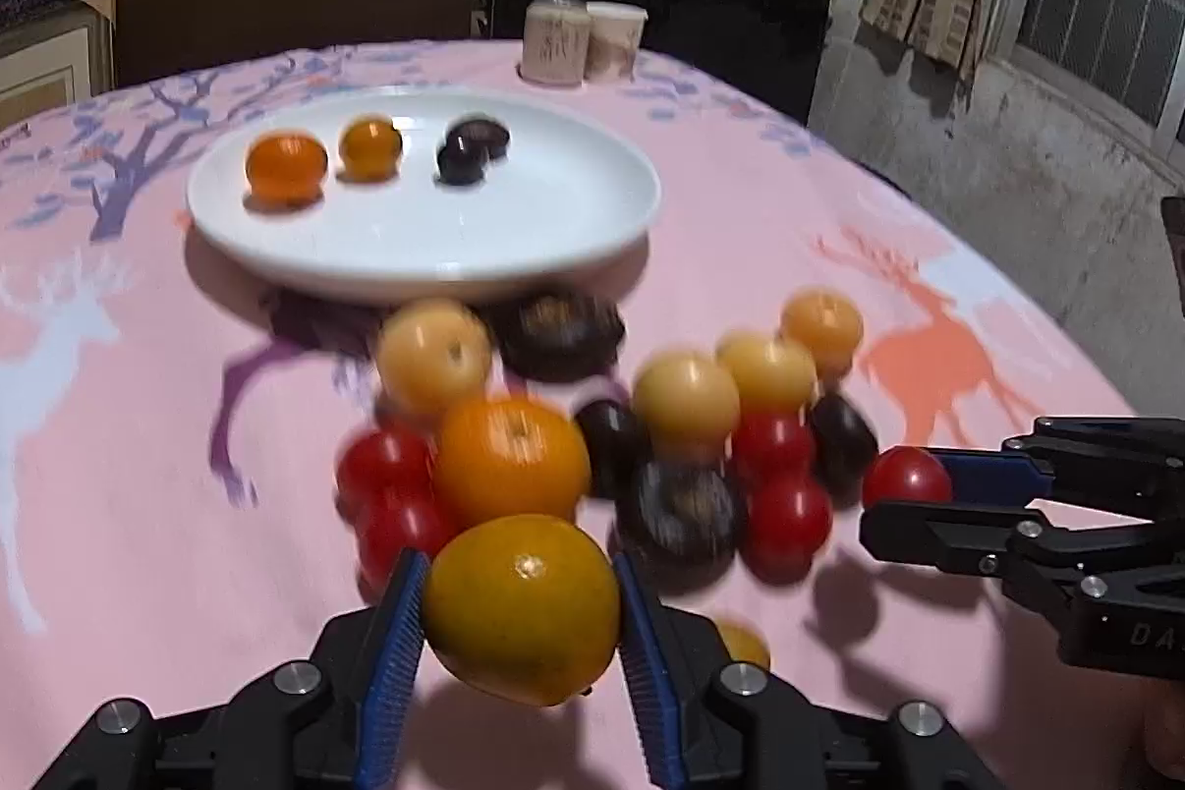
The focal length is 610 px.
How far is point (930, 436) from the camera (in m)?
0.239
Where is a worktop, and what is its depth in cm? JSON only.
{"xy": [36, 654], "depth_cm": 12.9}
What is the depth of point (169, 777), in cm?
6.0
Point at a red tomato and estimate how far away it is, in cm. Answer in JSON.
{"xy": [908, 475], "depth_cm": 14.6}
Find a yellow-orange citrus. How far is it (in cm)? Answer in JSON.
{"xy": [523, 612], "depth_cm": 9.7}
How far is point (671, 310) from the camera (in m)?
0.283
